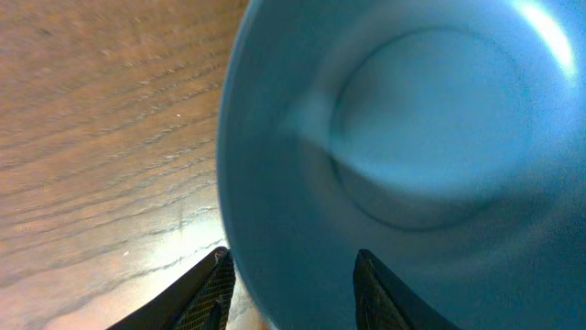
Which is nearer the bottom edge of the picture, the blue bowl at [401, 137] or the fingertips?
the fingertips
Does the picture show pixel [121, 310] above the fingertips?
no
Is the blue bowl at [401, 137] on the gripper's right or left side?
right
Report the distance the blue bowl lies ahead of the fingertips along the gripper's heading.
around 2.2 inches
